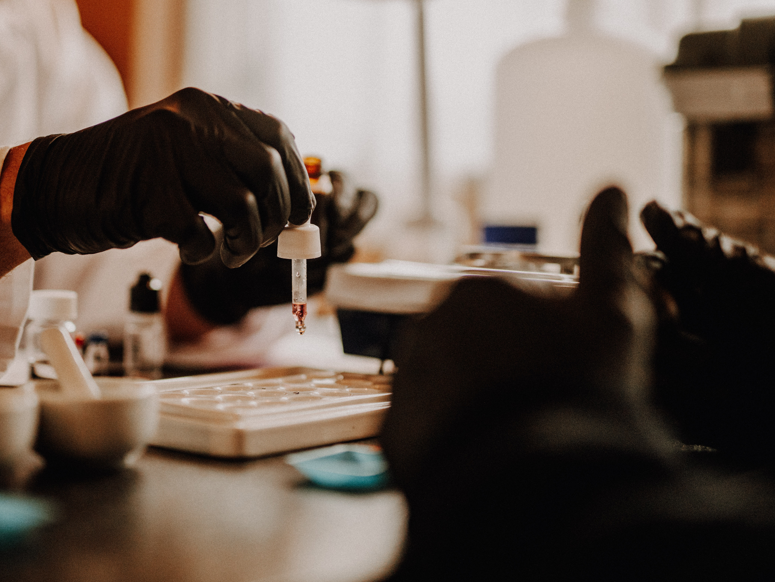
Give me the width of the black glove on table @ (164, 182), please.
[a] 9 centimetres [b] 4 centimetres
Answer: a
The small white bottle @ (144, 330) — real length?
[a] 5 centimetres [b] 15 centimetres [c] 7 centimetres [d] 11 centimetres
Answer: c
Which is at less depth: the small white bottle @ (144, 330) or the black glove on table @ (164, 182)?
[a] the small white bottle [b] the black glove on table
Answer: b
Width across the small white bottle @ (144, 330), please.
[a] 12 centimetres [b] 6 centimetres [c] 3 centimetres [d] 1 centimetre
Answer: c
